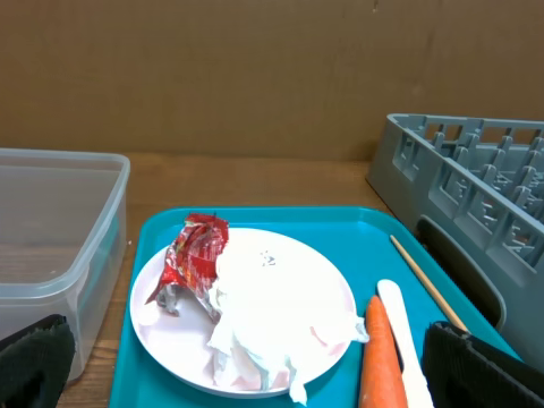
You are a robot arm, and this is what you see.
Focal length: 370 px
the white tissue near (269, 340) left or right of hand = right
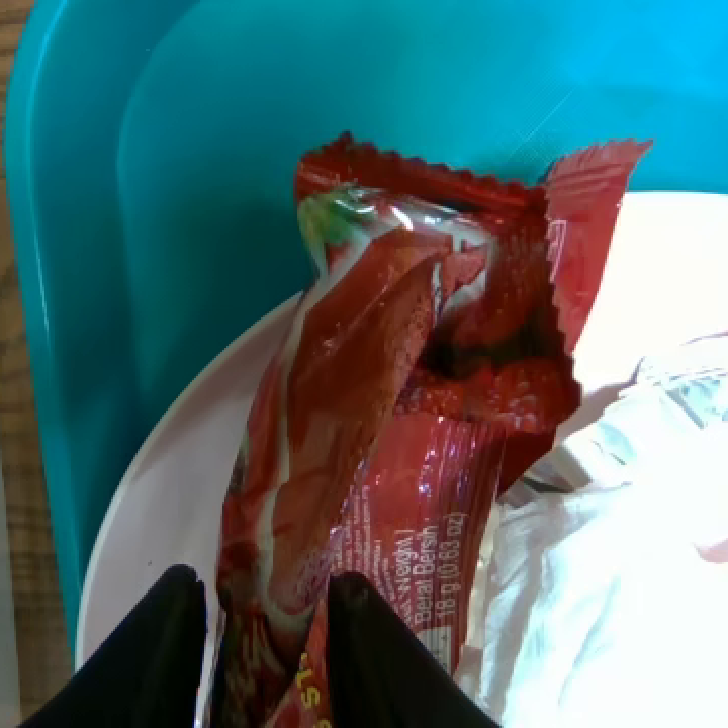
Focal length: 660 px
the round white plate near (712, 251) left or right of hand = right
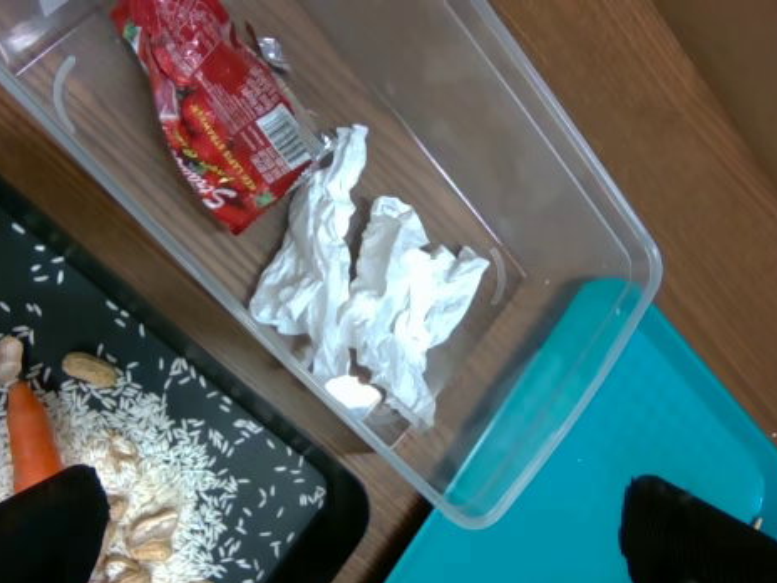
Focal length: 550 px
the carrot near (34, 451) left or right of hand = left
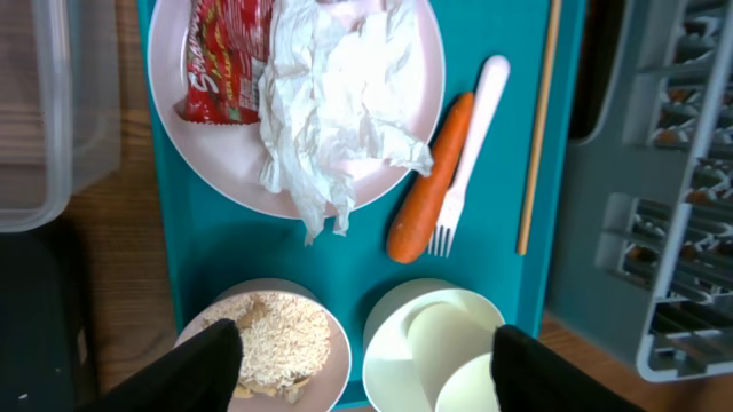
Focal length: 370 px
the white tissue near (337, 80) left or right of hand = left
